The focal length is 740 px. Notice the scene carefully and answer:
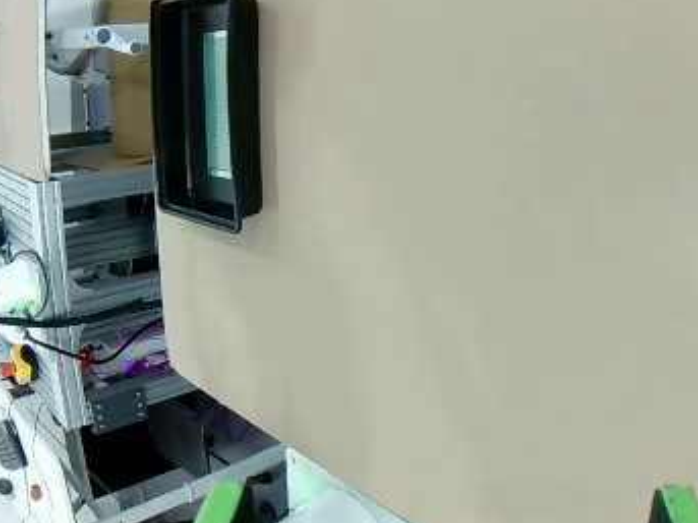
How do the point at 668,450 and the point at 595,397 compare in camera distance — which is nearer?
the point at 668,450

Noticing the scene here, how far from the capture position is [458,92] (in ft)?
1.293

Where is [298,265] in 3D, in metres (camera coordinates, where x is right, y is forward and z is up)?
(-0.038, 0.540, -0.003)

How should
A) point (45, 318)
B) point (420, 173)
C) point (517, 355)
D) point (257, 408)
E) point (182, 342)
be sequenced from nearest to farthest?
point (517, 355) < point (420, 173) < point (257, 408) < point (182, 342) < point (45, 318)

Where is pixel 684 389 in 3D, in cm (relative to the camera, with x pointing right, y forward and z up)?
(15.9, 31.7, -6.1)

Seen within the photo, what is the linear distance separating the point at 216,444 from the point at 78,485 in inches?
19.23

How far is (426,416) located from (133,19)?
167.6 centimetres

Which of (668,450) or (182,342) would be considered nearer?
(668,450)

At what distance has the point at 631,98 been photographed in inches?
12.39

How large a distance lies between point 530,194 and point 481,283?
64mm

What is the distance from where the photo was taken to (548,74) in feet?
1.141

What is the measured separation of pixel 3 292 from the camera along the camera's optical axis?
5.090 ft

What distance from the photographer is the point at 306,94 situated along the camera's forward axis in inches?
19.56

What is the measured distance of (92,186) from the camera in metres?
1.630

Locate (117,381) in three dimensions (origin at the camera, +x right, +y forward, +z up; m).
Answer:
(-0.635, 1.892, -0.317)

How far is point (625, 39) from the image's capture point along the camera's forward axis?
0.311 meters

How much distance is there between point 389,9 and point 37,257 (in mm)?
1390

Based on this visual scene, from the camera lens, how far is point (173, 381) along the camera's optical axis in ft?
6.130

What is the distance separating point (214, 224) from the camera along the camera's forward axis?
56.6cm

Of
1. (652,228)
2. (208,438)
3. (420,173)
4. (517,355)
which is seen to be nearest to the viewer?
(652,228)

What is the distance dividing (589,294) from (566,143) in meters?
0.077

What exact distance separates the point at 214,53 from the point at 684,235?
408 mm
